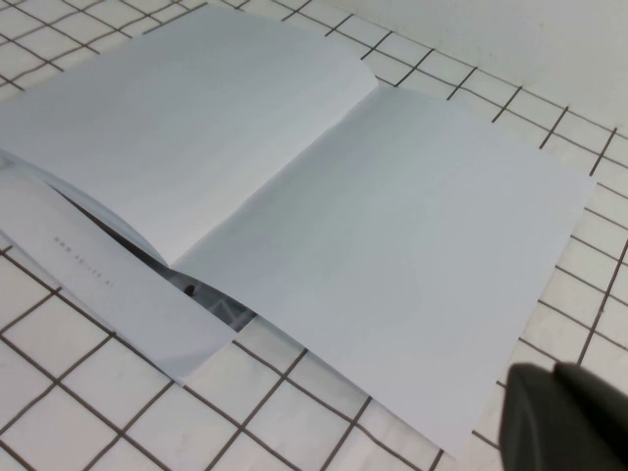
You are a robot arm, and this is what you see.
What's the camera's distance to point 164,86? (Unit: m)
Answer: 0.508 meters.
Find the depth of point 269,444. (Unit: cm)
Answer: 32.8 centimeters.
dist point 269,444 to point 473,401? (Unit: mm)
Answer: 125 millimeters.
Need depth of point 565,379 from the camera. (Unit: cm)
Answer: 10.6 centimeters.
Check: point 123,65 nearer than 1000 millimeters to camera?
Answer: Yes.
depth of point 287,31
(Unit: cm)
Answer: 59.0 centimeters.
